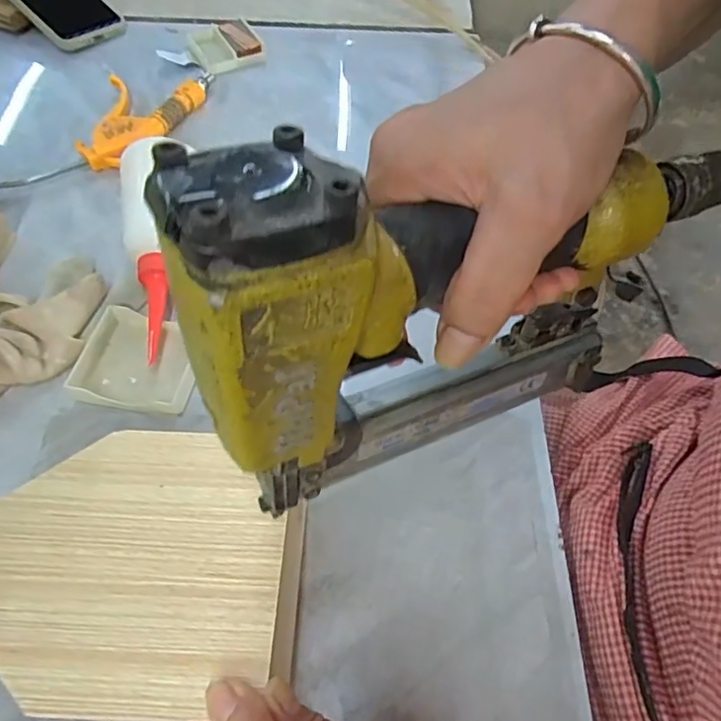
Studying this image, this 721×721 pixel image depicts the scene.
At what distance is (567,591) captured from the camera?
331mm

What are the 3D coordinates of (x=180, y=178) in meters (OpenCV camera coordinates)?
(-0.042, -0.042, 0.137)

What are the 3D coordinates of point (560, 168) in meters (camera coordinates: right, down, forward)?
(0.056, -0.054, 0.162)

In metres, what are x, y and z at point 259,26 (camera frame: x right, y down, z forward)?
(-0.112, -0.371, 0.655)

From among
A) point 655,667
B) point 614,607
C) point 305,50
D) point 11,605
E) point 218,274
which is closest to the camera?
point 218,274

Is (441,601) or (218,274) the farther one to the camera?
(441,601)

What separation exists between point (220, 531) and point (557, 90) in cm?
21.4

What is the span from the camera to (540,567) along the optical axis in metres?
0.332

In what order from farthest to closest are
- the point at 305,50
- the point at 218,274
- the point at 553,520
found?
the point at 305,50, the point at 553,520, the point at 218,274

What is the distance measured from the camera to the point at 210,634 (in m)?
0.236

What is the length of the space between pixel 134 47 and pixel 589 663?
0.700 metres

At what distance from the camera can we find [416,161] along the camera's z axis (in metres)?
0.174

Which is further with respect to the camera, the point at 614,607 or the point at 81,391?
the point at 81,391

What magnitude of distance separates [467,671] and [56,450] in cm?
26.9

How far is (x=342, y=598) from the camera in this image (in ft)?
1.048

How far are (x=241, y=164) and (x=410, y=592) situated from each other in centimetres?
25.6

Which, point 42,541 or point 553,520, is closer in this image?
point 42,541

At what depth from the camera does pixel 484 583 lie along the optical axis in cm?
32.4

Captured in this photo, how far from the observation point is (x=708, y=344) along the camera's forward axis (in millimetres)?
1229

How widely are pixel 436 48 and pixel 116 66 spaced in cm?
34.1

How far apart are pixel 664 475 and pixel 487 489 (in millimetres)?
103

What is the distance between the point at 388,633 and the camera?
1.020 feet

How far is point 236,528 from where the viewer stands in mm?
259
